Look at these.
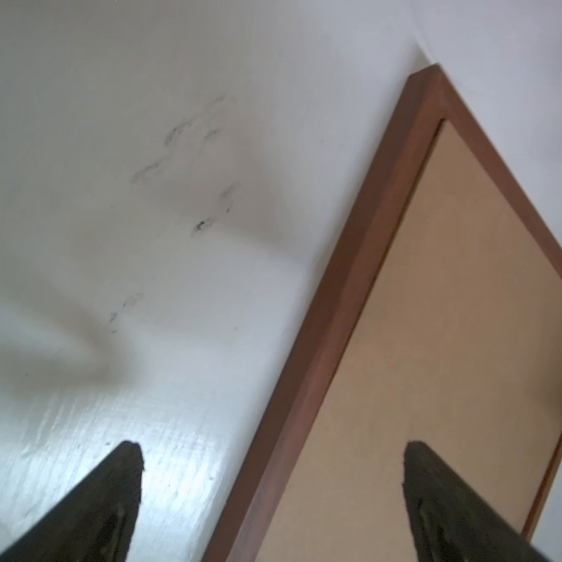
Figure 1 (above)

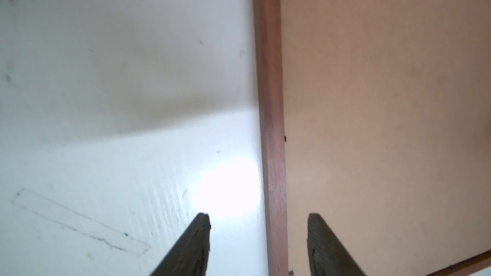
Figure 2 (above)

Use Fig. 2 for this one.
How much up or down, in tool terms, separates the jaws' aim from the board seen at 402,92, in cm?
2.5 up
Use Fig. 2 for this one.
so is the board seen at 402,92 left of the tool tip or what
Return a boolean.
False
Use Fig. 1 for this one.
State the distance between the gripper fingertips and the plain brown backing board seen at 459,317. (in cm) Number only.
15.1
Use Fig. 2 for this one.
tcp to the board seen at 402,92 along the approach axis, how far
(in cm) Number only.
10.6
